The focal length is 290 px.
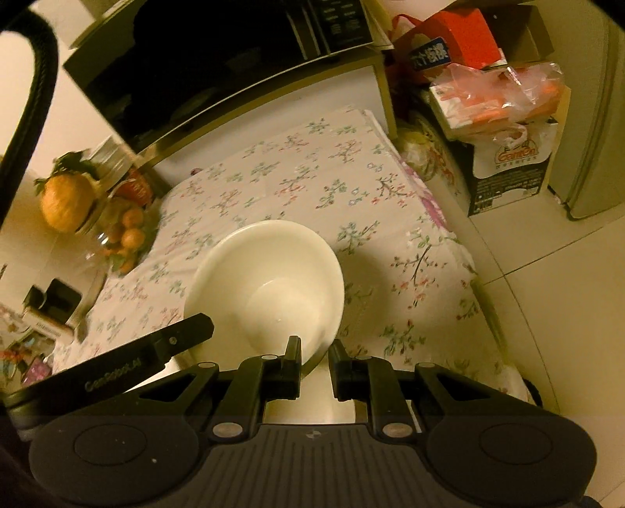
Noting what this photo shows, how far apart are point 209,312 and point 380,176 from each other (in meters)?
0.264

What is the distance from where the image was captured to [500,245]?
21.65 inches

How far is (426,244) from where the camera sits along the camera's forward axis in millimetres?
275

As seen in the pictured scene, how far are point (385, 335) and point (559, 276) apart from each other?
20.73 inches

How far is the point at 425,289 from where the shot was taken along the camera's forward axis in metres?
0.255

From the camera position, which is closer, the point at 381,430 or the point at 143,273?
the point at 381,430

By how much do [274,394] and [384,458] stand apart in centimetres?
5.0

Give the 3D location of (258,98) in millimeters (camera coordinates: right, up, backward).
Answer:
(-96, 299, -422)

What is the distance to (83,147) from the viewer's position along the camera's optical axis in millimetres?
533

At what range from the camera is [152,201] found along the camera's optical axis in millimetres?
477

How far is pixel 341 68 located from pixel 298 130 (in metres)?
0.137

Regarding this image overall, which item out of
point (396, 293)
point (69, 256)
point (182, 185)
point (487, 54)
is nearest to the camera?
point (396, 293)

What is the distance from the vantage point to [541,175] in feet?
1.663

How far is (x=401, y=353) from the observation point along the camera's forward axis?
0.774 feet

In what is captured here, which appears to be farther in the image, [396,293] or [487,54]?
[487,54]

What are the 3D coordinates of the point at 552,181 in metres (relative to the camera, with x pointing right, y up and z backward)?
(0.596, 0.234, -0.516)

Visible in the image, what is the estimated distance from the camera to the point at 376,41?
0.367 m
